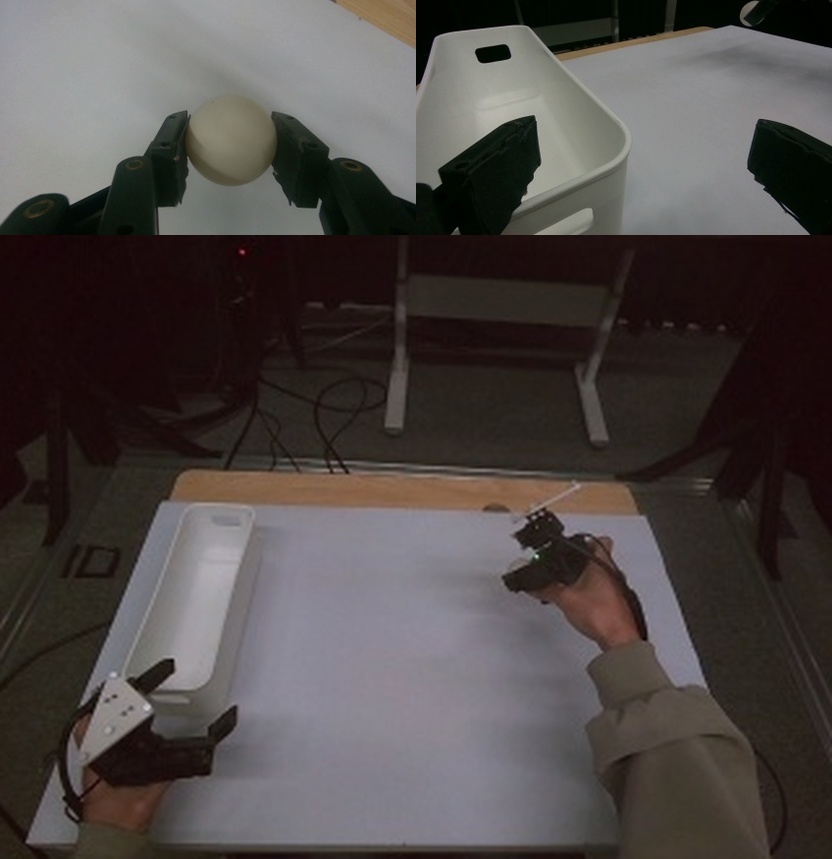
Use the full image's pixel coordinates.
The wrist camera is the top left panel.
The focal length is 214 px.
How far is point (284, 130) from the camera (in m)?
0.085
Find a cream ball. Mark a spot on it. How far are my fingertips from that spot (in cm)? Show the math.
Where the fingertips would meet: pixel (224, 130), depth ≈ 11.2 cm
Cream ball: pixel (231, 142), depth ≈ 8.2 cm
Forward = object depth − fingertip depth = 8.2 − 11.2 = -3.0 cm
Right of the fingertips ≈ 0.0 cm
Down from the fingertips ≈ 0.3 cm
Distance = √(forward² + right² + down²) = √((-3.0)² + 0.0² + 0.3²) = 3.0 cm
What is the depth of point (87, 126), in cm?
18.2
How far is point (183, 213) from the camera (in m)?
0.172
